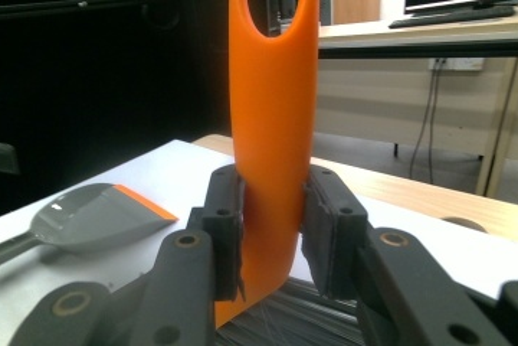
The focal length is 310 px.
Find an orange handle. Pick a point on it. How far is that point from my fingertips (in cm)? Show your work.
Where the fingertips would meet: at (267, 190), depth ≈ 11.2 cm
Orange handle: at (274, 62), depth ≈ 7.7 cm
Ahead = object depth - fingertip depth = 7.7 - 11.2 = -3.5 cm
Right of the fingertips ≈ -0.1 cm
Down from the fingertips ≈ -3.3 cm
Distance = √(ahead² + right² + down²) = √((-3.5)² + (-0.1)² + (-3.3)²) = 4.8 cm
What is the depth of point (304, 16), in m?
0.07
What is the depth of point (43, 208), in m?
0.44
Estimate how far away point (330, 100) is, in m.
1.60
